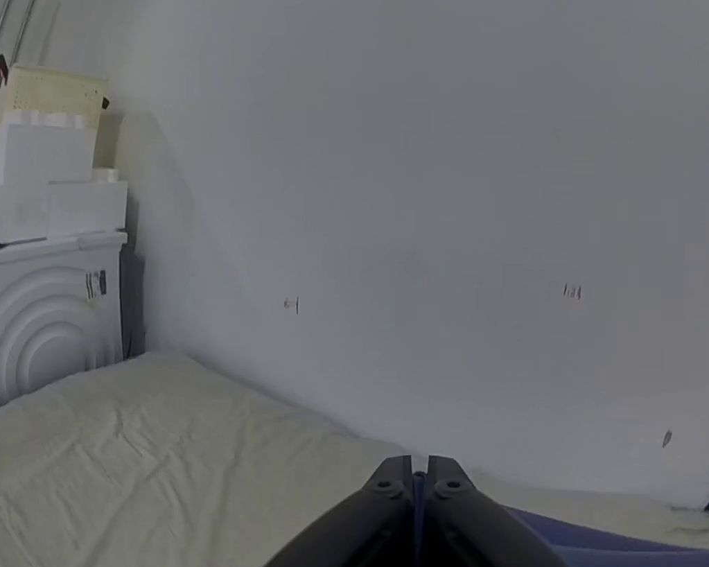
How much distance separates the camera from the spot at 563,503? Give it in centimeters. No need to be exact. 70
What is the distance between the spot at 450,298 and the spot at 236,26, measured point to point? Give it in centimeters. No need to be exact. 98
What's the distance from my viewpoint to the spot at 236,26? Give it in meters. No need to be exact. 0.98
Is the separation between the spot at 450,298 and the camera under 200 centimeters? yes
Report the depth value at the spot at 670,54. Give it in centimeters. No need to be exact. 54
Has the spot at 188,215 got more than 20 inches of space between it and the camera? yes
